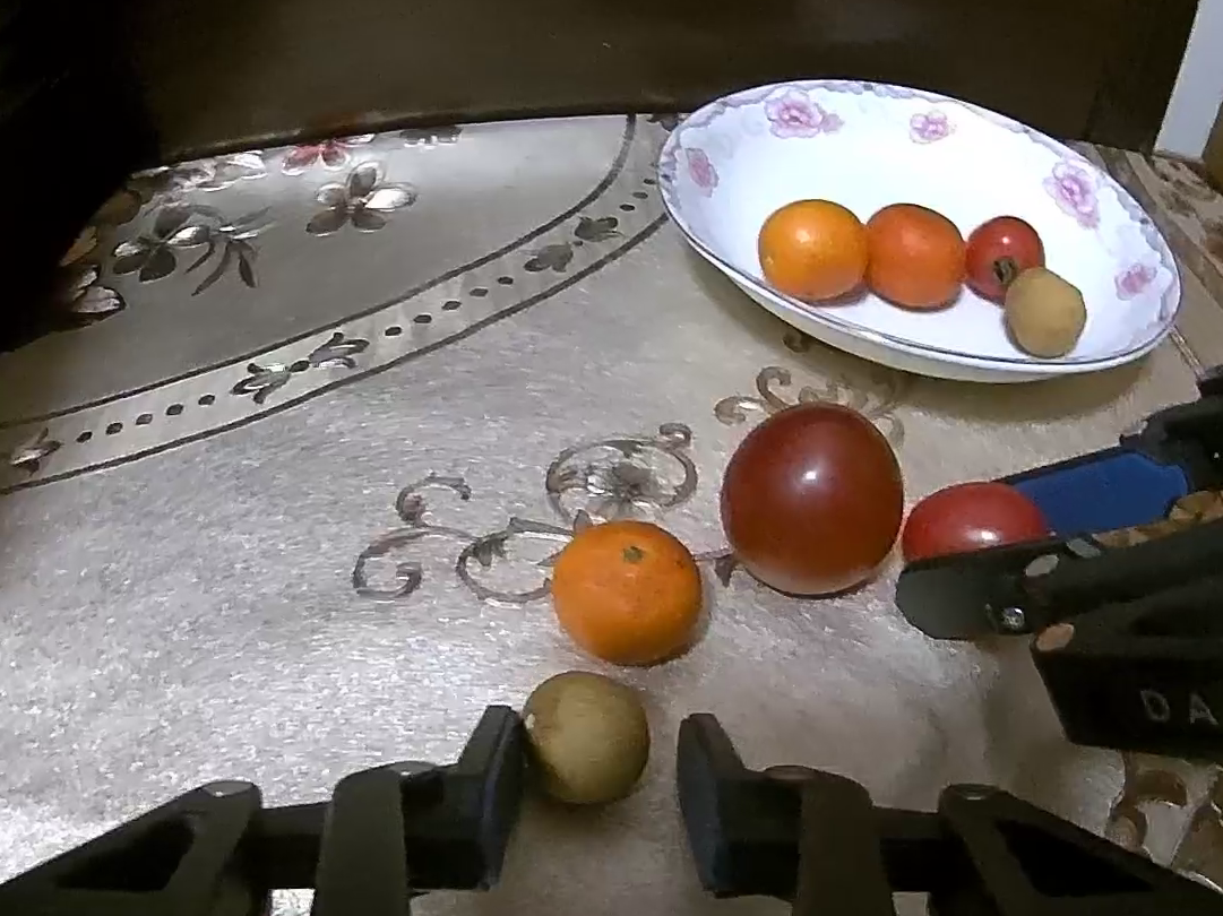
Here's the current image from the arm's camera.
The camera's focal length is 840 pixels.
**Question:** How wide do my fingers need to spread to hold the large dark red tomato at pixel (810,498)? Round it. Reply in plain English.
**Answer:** The width across the large dark red tomato at pixel (810,498) works out to 0.04 m.

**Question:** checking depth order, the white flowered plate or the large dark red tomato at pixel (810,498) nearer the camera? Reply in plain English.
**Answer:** Comparing the white flowered plate with the large dark red tomato at pixel (810,498), the nearer to the camera is the large dark red tomato.

